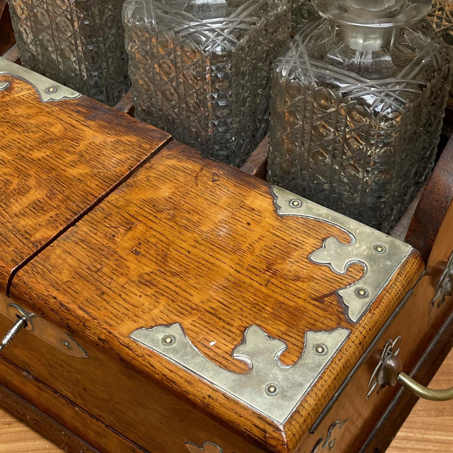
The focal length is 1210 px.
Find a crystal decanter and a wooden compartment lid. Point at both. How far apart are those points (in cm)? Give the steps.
Crystal decanter: pixel (363, 72), depth ≈ 60.1 cm
Wooden compartment lid: pixel (225, 293), depth ≈ 58.4 cm
Difference in the image plane ≈ 12.9 cm
Depth difference = 60.1 - 58.4 = 1.7 cm
Straight-line distance = sqrt(difference in the image plane^2 + depth difference^2) = sqrt(12.9^2 + 1.7^2) = 13.0 cm
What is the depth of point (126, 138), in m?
0.668
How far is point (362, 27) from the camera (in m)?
0.592
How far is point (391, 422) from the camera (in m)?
0.696
